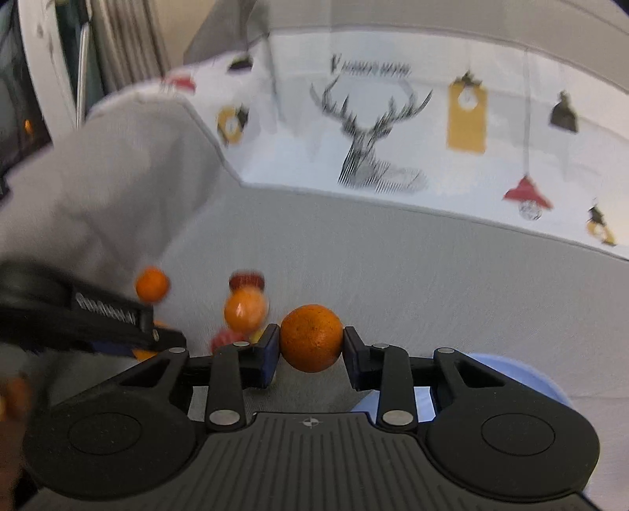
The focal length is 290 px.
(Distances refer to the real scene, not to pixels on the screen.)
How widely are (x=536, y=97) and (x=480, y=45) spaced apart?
11.5cm

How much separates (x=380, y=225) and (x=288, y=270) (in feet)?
0.393

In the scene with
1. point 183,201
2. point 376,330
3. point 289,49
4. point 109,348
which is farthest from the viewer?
point 289,49

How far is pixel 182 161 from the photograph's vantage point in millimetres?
330

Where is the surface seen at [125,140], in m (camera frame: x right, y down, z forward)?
(-0.210, -0.140, 0.263)

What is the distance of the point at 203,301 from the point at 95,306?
17.7 cm

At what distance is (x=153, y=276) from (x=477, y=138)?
0.459m

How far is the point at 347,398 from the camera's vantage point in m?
0.201

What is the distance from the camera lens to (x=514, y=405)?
0.053 m

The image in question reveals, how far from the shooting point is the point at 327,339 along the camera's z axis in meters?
0.133

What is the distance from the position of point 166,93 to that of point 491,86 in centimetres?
47.8

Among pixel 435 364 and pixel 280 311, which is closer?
pixel 435 364

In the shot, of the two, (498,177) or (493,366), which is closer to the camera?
(493,366)

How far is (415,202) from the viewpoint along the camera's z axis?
1.162 ft

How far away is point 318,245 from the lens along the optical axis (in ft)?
1.043

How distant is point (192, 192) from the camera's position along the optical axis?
35.4 centimetres

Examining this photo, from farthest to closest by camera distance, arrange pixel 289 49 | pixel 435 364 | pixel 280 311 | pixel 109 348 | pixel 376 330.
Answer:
1. pixel 289 49
2. pixel 280 311
3. pixel 376 330
4. pixel 109 348
5. pixel 435 364

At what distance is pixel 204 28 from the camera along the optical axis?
474 millimetres

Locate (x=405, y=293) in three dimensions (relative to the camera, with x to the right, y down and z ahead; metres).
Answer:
(0.086, 0.027, 0.263)

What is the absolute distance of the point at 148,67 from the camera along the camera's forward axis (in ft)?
2.108

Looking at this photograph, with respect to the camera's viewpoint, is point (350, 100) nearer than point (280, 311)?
No

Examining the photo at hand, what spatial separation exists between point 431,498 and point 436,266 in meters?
0.271

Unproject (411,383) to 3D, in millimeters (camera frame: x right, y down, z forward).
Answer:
(27, 33, 74)
